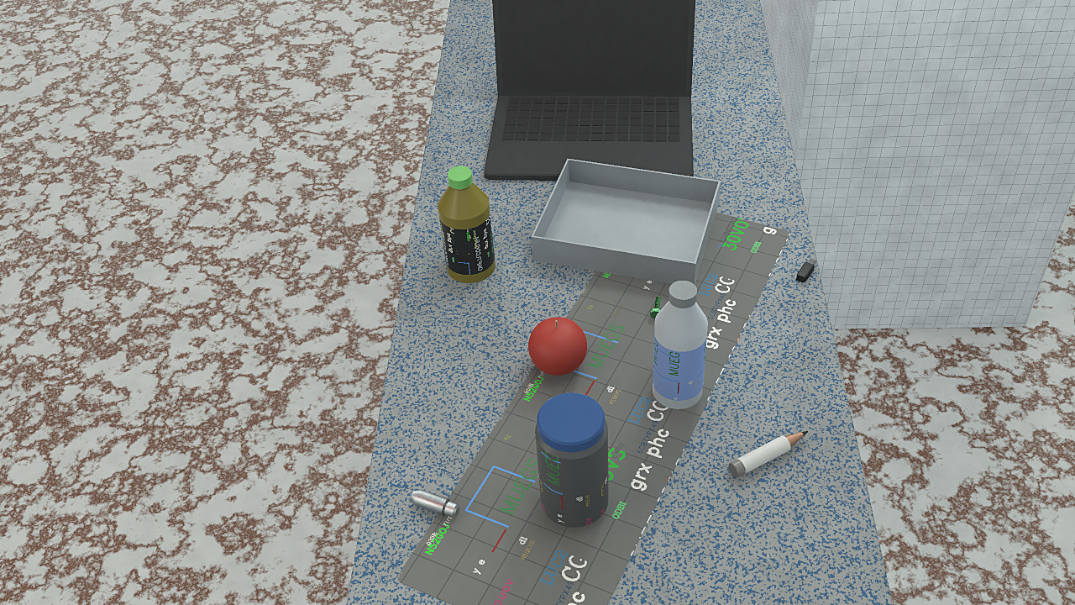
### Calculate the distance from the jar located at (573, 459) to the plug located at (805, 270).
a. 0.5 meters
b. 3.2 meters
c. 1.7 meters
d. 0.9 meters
a. 0.5 meters

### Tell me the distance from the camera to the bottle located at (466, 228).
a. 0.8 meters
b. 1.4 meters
b. 1.4 meters

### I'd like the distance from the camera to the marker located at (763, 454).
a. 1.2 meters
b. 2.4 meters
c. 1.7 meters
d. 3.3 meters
a. 1.2 meters

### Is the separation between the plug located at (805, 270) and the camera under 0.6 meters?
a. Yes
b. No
b. No

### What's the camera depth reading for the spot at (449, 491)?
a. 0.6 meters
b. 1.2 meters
b. 1.2 meters

